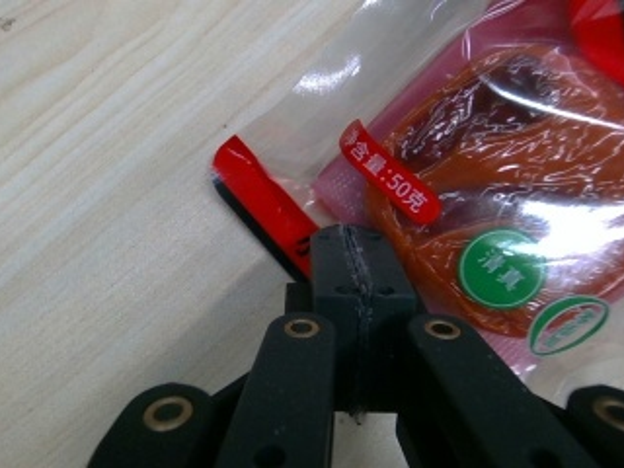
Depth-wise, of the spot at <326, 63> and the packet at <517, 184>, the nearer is the packet at <517, 184>.
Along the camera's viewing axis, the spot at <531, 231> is 81 mm out.
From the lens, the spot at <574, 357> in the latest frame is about 93 mm away.
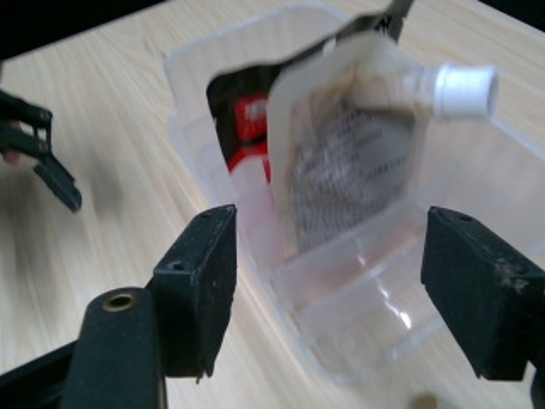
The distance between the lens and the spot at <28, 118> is 259 mm.
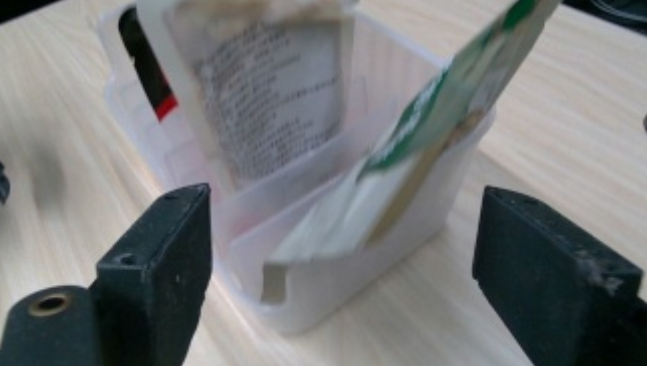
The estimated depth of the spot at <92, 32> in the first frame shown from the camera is 133 mm.
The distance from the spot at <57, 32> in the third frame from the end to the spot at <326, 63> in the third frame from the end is 86 mm.
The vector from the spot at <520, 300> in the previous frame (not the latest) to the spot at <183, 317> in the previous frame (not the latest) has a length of 63 mm.
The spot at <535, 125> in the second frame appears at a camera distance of 295 mm.
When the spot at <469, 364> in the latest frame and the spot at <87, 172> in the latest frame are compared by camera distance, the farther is the spot at <87, 172> in the latest frame.
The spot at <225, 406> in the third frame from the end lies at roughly 62 mm from the camera.
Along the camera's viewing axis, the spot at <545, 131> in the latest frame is 311 mm out.
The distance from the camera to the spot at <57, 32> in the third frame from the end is 132 mm.
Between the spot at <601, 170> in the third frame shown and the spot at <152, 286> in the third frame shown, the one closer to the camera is the spot at <152, 286> in the third frame shown.
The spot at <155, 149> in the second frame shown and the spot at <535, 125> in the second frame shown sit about 327 mm from each other.
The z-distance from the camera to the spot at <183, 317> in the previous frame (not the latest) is 71 mm.
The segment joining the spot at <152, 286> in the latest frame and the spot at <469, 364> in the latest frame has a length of 197 mm.
